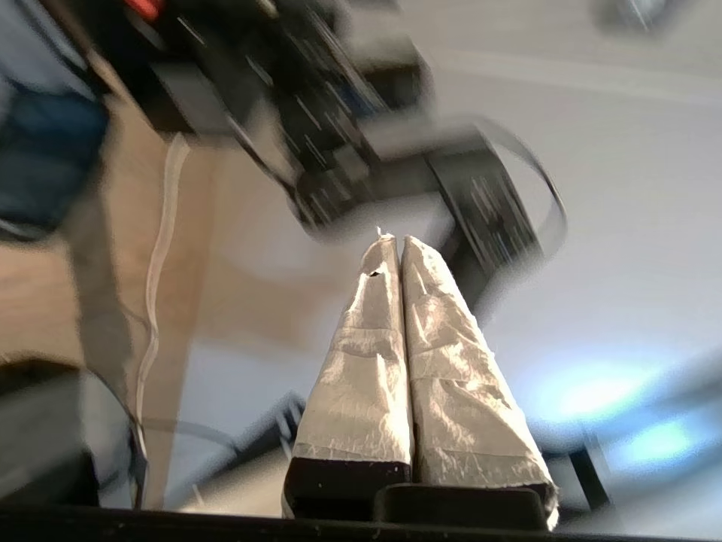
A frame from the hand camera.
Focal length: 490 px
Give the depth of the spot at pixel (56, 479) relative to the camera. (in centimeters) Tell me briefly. Roughly 50.0cm.
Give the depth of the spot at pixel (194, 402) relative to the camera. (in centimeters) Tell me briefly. Roughly 107.6cm.
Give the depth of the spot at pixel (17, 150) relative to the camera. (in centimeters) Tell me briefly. Roughly 57.3cm.
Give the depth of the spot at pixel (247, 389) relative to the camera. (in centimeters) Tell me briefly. Roughly 105.3cm.
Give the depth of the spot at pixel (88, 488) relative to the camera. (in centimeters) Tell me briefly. Roughly 54.7cm.
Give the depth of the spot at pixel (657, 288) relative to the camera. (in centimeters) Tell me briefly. Roughly 84.1cm.
